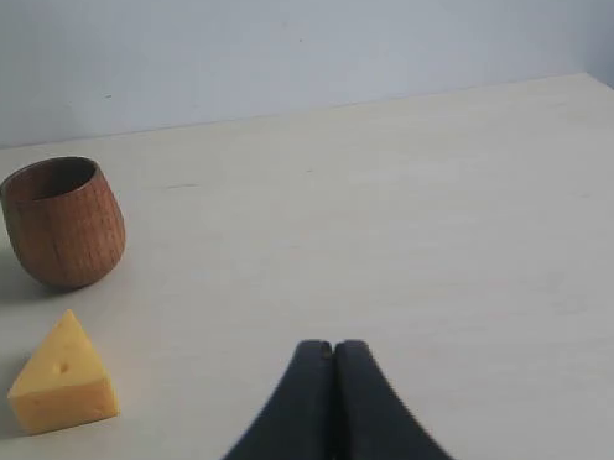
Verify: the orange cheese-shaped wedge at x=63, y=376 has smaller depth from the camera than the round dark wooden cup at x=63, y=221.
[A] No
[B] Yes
[B]
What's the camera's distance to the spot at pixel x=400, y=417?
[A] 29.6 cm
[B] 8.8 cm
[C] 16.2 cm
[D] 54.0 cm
[B]
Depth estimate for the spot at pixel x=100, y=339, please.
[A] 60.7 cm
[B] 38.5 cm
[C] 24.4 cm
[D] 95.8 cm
[B]
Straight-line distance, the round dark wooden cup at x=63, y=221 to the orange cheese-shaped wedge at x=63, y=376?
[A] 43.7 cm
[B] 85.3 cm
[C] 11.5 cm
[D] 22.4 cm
[C]
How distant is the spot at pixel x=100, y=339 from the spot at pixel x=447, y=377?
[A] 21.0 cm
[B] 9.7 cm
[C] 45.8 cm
[A]
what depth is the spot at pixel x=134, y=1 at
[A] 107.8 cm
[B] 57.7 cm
[B]
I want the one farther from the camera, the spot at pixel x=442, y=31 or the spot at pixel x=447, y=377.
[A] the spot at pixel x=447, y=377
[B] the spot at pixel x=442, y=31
[B]
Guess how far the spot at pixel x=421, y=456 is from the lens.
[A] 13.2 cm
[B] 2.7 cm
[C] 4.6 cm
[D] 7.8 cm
[D]
